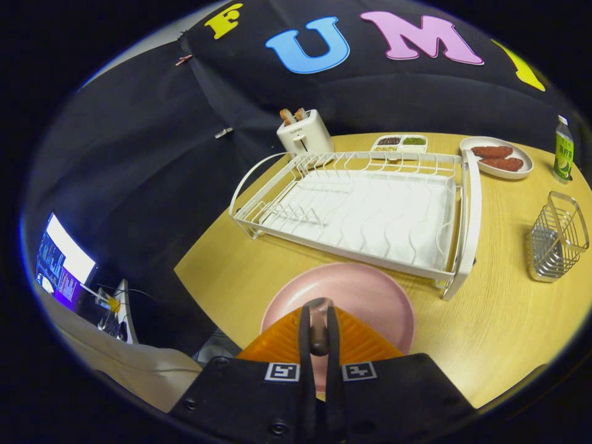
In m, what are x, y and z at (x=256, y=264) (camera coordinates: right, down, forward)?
(-0.076, 0.090, 0.371)

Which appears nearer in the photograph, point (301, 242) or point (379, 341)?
point (379, 341)

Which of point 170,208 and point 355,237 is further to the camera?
point 170,208

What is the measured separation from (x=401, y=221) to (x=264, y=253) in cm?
25.6

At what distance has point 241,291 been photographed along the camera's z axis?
1.090 feet

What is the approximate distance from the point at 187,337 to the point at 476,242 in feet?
4.610

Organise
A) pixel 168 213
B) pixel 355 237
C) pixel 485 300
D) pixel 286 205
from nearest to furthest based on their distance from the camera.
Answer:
1. pixel 485 300
2. pixel 355 237
3. pixel 286 205
4. pixel 168 213

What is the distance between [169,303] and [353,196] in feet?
3.585

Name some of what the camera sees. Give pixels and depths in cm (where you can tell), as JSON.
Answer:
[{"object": "thin metal spoon", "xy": [319, 339], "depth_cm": 9.6}, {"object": "white toaster", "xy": [304, 132], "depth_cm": 48.5}, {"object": "pink plate", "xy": [353, 296], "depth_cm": 23.1}, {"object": "small divided dish", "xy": [401, 143], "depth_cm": 47.5}, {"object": "lit screen", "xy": [63, 265]}, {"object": "white dish rack", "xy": [365, 209], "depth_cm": 34.2}]

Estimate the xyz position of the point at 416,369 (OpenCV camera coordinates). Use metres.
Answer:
(0.045, 0.068, 0.048)

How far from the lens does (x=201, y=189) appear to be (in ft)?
3.098

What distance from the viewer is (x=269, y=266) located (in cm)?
35.2

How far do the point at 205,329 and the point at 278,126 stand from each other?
55.27 inches

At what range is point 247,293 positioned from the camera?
32.3 centimetres

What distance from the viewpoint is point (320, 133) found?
49.6 centimetres

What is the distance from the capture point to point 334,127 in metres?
0.756

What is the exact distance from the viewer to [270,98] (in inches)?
30.30

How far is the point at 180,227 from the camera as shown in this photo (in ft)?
2.935
